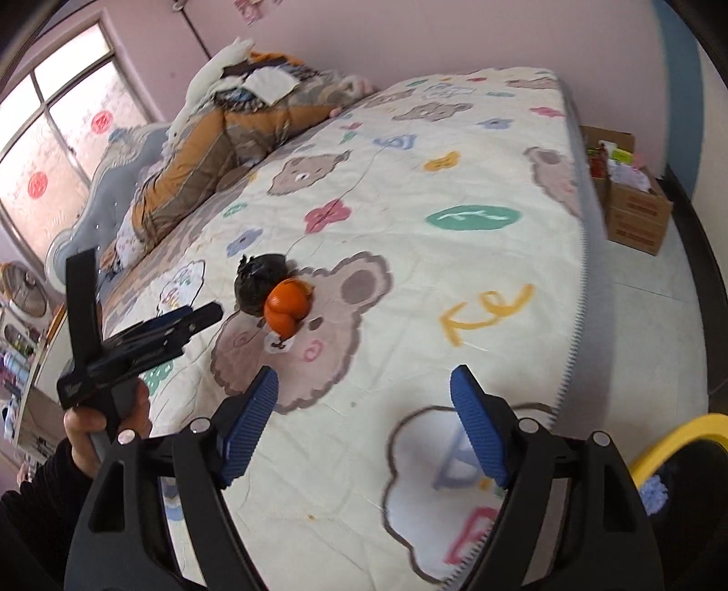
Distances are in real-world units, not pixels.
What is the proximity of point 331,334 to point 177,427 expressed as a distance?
22.5cm

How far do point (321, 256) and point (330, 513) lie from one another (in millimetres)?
279

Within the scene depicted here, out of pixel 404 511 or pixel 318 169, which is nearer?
pixel 404 511

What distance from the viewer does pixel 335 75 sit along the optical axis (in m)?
1.21

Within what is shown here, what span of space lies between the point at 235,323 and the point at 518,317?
1.067 ft

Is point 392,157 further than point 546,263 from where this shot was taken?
Yes

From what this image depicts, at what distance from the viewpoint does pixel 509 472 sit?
58 mm

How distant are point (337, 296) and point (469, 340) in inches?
5.66

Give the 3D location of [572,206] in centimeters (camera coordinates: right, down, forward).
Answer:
(24.9, -10.7, 25.6)

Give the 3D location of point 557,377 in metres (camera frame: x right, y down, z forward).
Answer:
(0.141, 0.060, 0.164)

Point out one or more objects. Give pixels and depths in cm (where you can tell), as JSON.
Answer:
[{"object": "bag", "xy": [258, 281], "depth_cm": 29.9}, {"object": "yellow-rimmed black trash bin", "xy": [674, 443]}]

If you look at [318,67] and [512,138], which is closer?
[512,138]

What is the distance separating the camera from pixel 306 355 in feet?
0.84

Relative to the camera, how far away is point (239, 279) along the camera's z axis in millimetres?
300

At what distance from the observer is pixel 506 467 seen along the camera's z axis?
2.38 inches

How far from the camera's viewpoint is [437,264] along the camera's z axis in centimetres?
26.1

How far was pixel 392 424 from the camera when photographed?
0.588 feet

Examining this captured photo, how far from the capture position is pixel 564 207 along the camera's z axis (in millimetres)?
254
